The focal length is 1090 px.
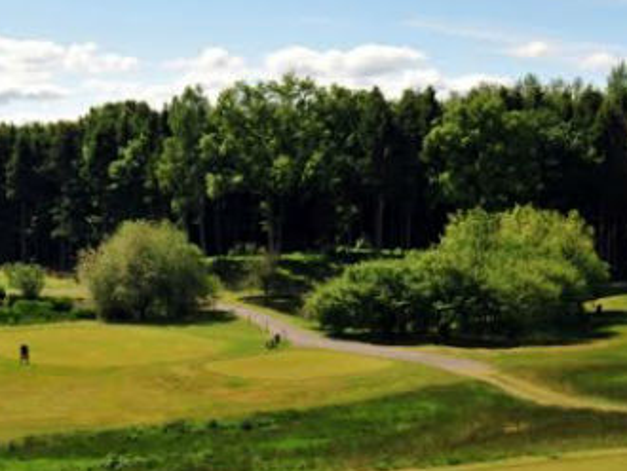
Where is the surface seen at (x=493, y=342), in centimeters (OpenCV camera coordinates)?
(1075, 661, 6882)

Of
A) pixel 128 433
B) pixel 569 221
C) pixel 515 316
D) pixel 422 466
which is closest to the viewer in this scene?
pixel 422 466

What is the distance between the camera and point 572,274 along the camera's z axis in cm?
7381

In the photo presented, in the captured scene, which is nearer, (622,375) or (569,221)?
(622,375)

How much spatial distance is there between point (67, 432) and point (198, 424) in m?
5.21

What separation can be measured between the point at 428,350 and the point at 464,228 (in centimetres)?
1738

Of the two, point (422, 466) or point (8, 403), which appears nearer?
point (422, 466)

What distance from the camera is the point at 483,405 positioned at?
152ft

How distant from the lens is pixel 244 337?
71.3m

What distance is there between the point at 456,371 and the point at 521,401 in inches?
315

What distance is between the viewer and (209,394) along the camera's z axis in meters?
50.2

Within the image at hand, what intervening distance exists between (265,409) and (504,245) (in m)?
33.9

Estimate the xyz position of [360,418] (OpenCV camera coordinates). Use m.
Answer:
(1.78, 7.27, 43.71)

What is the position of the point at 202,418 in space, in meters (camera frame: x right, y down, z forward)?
(-4.57, 7.57, 44.65)

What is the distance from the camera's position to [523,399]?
47338 millimetres

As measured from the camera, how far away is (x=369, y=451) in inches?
1389

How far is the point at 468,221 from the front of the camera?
79.9m

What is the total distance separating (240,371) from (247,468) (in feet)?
80.2

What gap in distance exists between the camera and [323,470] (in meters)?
29.2

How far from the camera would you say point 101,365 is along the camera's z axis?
5871 centimetres

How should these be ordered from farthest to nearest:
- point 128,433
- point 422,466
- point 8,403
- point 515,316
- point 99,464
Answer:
point 515,316 → point 8,403 → point 128,433 → point 99,464 → point 422,466

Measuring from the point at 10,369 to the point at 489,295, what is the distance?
29.8 m

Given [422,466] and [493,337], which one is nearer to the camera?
[422,466]
